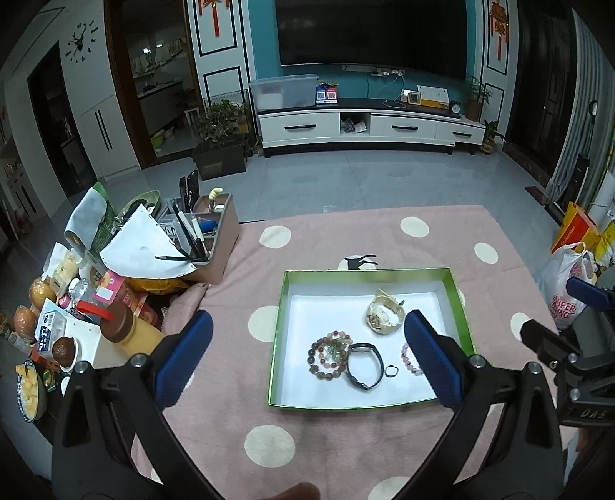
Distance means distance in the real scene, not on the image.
The spot at (318, 392) and the spot at (477, 163) are 2.3 m apart.
The range from the camera to the spot at (477, 163) is 1.7 m.
The spot at (316, 152) sits 1.8 m from the camera.
